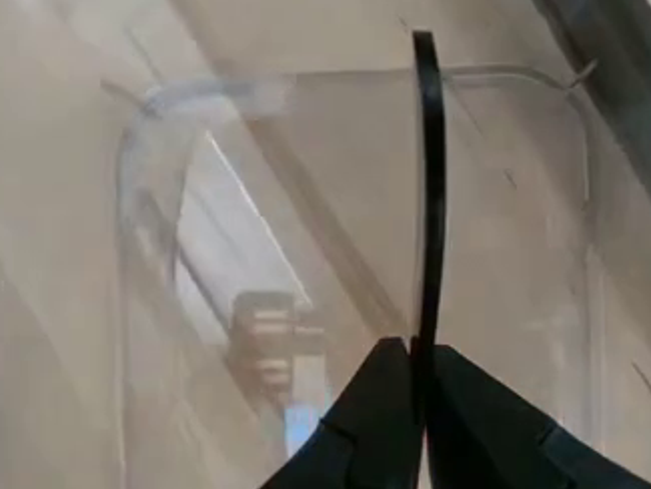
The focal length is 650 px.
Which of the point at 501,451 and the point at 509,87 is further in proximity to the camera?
the point at 509,87

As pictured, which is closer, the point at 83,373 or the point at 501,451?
the point at 501,451

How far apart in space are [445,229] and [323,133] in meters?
0.05

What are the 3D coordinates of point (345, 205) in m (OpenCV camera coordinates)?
(0.006, -0.012, 0.196)

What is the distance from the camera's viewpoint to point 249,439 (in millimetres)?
198

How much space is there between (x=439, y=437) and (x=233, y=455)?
4.96 inches

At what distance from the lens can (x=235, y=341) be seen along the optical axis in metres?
0.20

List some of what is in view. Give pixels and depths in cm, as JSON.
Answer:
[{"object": "thin black handle", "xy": [427, 197], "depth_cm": 18.8}]

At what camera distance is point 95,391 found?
0.20 metres

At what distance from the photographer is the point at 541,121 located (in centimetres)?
19.2

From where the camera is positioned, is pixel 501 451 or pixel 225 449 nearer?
pixel 501 451

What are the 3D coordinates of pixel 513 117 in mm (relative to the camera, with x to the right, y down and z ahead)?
(57, -38, 192)

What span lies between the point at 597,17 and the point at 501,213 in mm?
64

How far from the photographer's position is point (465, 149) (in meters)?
0.19

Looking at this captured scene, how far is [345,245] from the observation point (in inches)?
7.73

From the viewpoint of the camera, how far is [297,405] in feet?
0.65

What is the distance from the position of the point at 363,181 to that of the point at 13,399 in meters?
0.13

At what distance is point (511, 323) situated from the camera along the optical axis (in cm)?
19.1
